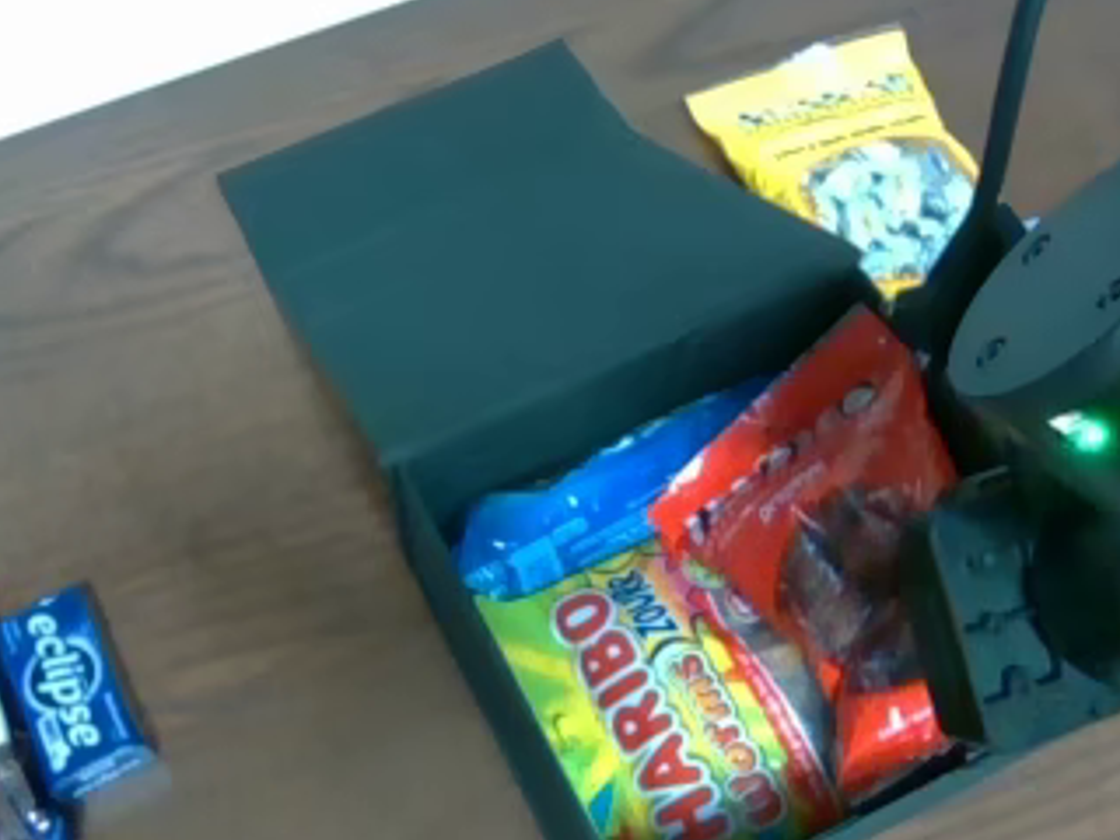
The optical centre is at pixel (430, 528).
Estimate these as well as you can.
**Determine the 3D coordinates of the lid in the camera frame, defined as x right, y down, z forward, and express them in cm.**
(3.0, -12.7, 51.6)

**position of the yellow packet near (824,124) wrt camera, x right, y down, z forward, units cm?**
(18.6, -19.1, 53.8)

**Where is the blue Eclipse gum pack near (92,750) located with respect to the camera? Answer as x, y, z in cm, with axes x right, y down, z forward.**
(-12.8, 8.4, 42.7)

